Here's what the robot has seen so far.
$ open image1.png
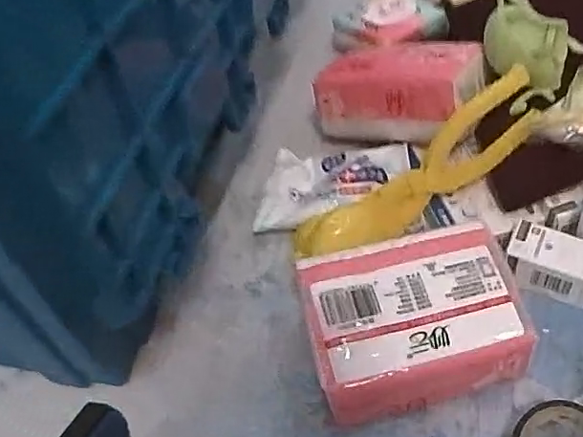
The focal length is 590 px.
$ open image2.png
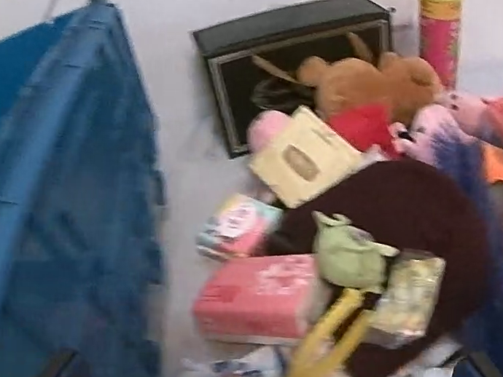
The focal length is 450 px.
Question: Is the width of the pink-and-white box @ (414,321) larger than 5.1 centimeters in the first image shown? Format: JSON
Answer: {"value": true}

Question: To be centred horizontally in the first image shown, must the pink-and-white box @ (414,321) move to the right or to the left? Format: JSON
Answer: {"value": "left"}

